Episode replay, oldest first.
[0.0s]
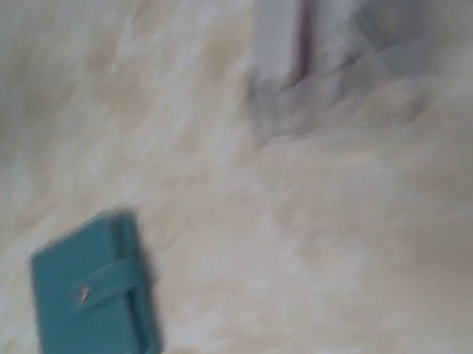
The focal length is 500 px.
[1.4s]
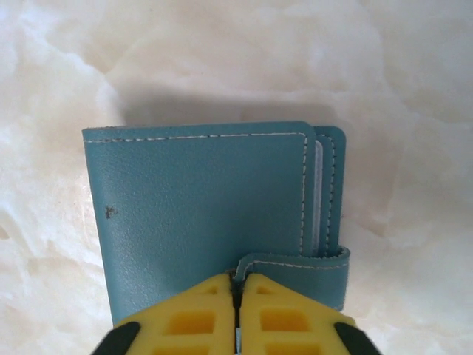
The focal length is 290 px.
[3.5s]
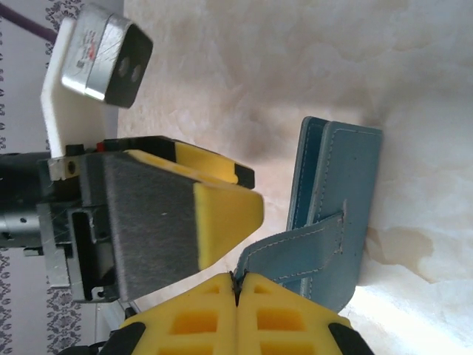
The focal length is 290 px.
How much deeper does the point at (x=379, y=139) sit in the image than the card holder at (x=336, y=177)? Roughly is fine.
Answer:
23 mm.
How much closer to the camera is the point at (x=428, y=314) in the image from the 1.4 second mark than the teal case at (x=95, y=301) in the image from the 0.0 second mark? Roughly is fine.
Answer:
203 mm.
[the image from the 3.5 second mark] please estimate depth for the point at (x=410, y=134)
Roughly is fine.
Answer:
165 mm.
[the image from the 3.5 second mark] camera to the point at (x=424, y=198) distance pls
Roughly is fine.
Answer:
161 mm.
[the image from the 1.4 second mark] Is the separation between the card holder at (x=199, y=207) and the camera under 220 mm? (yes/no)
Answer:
Yes.
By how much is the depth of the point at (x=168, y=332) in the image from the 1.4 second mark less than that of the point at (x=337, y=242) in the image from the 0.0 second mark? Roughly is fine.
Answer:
197 mm.
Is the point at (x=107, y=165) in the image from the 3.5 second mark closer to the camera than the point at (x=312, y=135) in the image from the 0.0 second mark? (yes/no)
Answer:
Yes.
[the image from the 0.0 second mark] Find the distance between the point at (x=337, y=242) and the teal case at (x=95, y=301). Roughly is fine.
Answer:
154 mm.
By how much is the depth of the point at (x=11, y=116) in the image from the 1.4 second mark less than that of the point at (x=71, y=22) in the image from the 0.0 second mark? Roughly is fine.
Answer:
392 mm.
